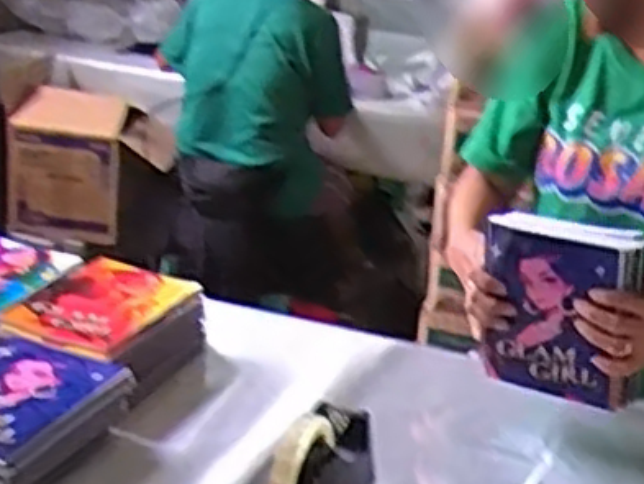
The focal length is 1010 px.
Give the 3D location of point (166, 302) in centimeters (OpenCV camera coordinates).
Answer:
(-18.1, 7.1, 117.8)

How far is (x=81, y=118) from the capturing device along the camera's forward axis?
2.36 meters

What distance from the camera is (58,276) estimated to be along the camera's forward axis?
122.2cm

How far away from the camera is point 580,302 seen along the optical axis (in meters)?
1.00

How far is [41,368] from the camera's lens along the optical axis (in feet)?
3.31

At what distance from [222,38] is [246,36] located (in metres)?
0.05

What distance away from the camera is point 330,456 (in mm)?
893

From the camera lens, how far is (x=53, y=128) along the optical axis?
240.9 centimetres

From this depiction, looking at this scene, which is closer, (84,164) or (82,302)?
(82,302)

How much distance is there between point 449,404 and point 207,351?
0.30m

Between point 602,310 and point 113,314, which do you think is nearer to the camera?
point 602,310

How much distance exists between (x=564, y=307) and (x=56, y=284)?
1.926 ft

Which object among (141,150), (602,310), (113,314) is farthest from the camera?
(141,150)

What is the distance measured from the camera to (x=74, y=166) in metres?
2.41

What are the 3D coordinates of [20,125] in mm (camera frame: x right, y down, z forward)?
(-699, -269, 2374)

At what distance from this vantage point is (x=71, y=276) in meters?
1.21

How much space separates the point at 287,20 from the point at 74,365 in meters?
1.32

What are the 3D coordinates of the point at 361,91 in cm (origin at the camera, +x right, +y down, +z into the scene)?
(9.9, -37.8, 255.3)

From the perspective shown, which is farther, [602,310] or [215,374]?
[215,374]

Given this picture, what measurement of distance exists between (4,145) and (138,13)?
0.62 m

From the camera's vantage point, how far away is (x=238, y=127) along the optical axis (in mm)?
2168

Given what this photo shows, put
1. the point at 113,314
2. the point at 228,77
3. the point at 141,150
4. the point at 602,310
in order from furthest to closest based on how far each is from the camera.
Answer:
the point at 141,150, the point at 228,77, the point at 113,314, the point at 602,310

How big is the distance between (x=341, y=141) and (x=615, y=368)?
4.760 ft
